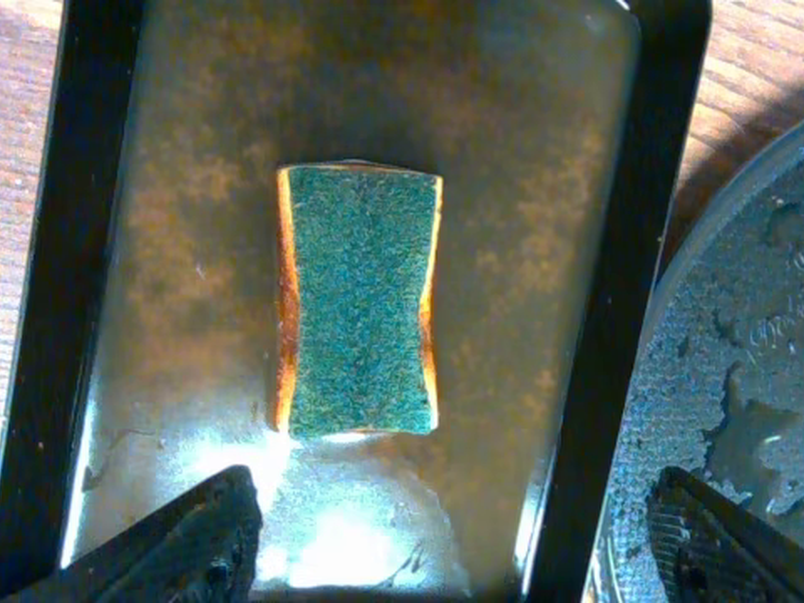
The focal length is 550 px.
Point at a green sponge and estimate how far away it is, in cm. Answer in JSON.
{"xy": [359, 208], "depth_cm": 16.8}
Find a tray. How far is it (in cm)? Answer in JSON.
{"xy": [523, 97], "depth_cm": 20.7}
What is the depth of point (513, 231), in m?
0.212
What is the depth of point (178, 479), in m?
0.192
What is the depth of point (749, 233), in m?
0.238
